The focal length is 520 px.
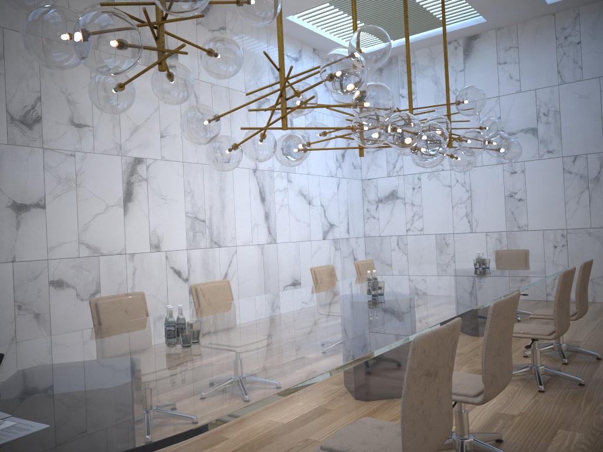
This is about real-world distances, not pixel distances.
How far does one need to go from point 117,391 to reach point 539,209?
881cm

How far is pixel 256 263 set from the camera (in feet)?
28.1

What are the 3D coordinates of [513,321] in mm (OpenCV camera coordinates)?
(1279, 577, 3146)

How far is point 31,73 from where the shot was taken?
5.78 m

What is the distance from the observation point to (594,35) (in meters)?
8.70

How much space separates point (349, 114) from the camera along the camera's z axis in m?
4.57

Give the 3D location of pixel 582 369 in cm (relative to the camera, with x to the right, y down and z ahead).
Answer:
(264, 135, 491)

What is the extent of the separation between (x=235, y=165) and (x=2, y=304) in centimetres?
322

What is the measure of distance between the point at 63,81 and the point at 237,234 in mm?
3332

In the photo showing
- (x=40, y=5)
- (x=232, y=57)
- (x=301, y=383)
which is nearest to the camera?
(x=301, y=383)

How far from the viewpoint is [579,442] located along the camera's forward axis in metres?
3.31

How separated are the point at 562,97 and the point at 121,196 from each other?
7413mm

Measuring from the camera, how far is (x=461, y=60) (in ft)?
33.0

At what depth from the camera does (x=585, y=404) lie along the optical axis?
157 inches

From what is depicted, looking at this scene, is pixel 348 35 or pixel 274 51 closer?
pixel 274 51

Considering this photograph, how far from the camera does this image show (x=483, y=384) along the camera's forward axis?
3115 millimetres

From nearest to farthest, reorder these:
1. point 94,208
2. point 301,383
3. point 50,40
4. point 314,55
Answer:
point 301,383 → point 50,40 → point 94,208 → point 314,55

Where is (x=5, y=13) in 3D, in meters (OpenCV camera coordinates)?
(-3.17, -2.27, 5.58)

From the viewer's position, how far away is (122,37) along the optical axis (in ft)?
7.01

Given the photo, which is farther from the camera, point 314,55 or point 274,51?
point 314,55

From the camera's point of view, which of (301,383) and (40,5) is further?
(40,5)

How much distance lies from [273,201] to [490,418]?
582cm

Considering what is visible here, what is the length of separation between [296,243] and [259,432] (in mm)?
5854
